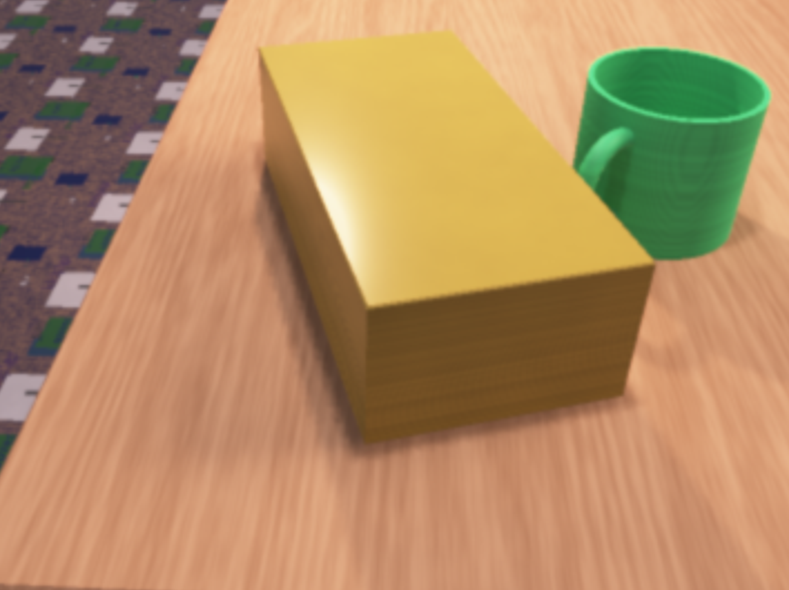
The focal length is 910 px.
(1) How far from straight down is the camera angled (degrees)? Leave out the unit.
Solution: 52
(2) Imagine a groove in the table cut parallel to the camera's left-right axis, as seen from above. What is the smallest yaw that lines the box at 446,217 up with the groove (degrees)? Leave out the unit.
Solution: 74
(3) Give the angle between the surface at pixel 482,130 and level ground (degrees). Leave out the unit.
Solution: 0
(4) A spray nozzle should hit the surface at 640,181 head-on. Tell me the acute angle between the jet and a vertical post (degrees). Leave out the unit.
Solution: 90
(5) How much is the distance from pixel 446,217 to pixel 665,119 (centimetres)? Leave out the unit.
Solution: 12.8
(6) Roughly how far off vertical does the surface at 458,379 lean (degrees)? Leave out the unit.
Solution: 0
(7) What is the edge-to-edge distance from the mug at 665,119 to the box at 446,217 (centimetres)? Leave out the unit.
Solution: 1.1
